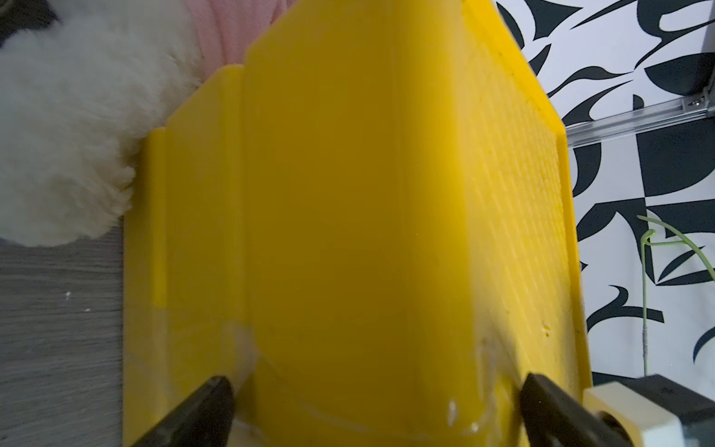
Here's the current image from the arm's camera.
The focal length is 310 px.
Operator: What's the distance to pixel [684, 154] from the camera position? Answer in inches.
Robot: Approx. 22 inches
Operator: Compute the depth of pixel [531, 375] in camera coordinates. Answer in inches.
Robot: Approx. 3 inches
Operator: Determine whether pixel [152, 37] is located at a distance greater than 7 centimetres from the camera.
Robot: Yes
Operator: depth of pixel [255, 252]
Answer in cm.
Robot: Approx. 9 centimetres
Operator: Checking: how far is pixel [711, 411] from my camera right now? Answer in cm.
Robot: Approx. 11 centimetres
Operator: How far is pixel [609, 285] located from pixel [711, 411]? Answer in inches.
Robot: Approx. 25 inches
